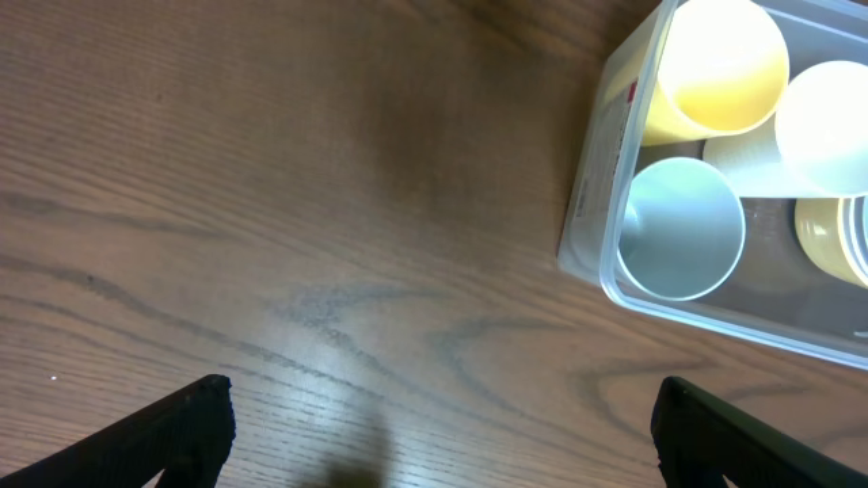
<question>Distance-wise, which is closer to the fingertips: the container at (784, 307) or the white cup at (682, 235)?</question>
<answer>Looks like the white cup.</answer>
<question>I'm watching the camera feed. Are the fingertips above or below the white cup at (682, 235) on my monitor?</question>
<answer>In the image, the fingertips are below the white cup at (682, 235).</answer>
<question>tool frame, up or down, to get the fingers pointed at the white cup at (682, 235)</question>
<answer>To aim directly at the white cup at (682, 235), the end effector must shift, in its own frame, down.</answer>
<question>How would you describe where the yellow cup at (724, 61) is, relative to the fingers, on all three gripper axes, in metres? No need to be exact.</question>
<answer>It needs 0.17 m to the right, 0.06 m up and 0.21 m forward.</answer>
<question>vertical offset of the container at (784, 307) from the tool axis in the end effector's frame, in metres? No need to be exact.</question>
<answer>In the end effector's frame, the vertical correction needed to align with the container at (784, 307) is 0.12 m down.</answer>
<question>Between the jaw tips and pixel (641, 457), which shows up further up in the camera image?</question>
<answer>The jaw tips are further up in the camera image.</answer>
